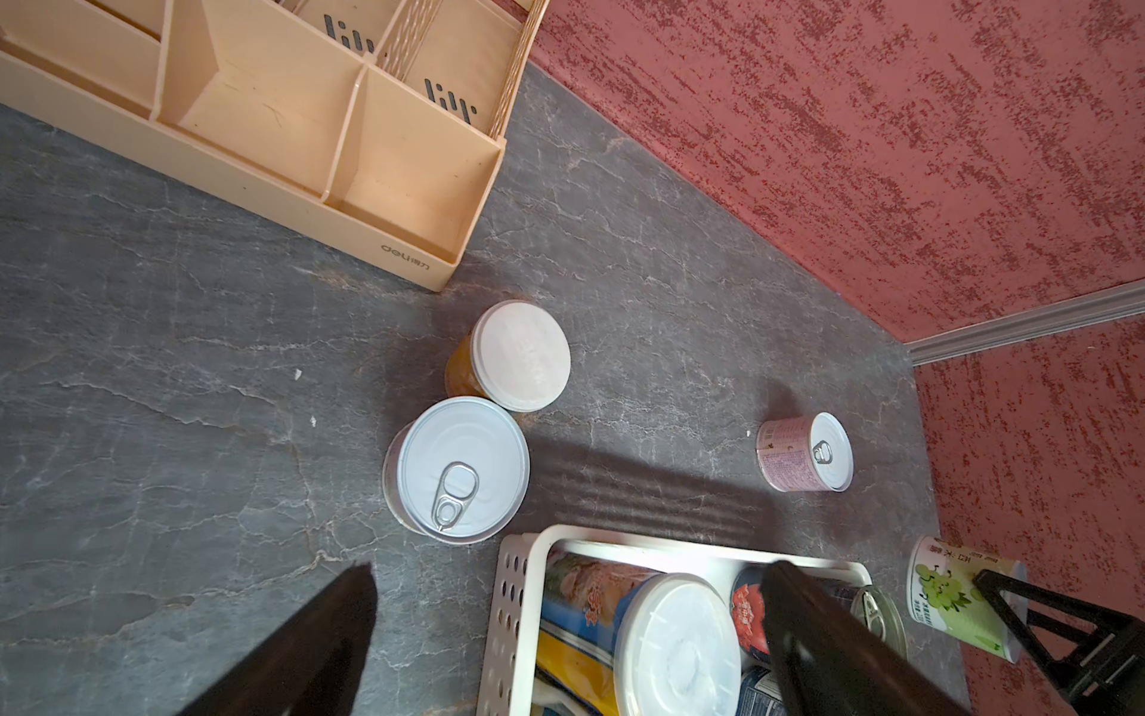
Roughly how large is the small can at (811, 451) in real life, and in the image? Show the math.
True span ≈ 9.6 cm
Endpoints: (757, 451), (851, 451)
Span in the image = 851 - 757 = 94 px
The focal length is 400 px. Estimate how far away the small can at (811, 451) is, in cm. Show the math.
Depth = focal length × true span / span in the image = 400 × 9.6 / 94 = 40.9 cm
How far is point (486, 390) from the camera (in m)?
0.236
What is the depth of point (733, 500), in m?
0.413
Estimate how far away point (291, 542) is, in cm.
22.6
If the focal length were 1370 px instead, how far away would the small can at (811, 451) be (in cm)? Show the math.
Depth = focal length × true span / span in the image = 1370 × 9.6 / 94 = 139.9 cm
